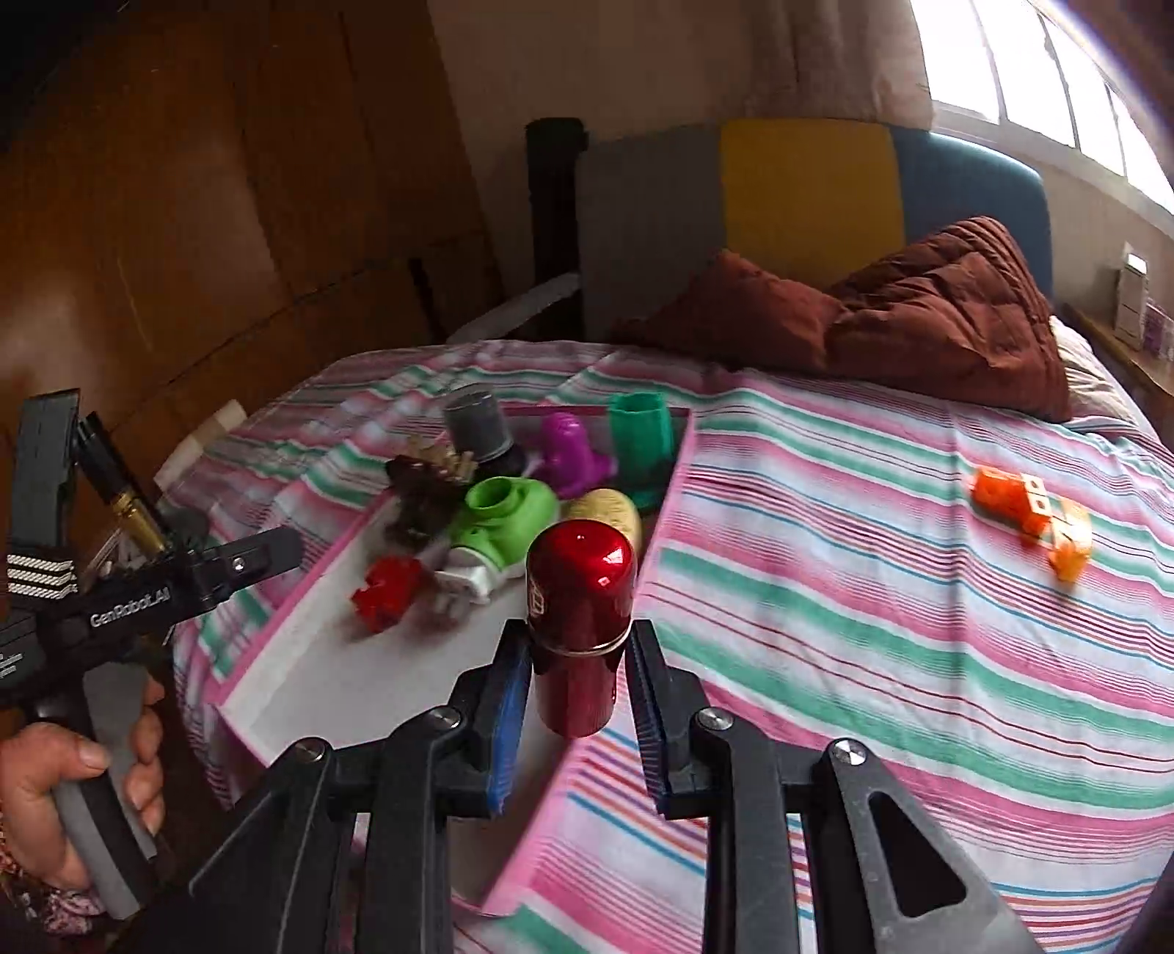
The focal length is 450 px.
- farther item, the brown quilt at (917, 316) vs the striped bed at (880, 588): The brown quilt
- distance from camera to the pink-edged white tray: 219 mm
- 3D dist the pink-edged white tray at (293, 661) to the glossy red canister at (580, 624): 214 mm
- depth of the glossy red canister: 104 mm
- d(the striped bed, the brown quilt): 289 mm
- the glossy red canister grasp width: 24 mm
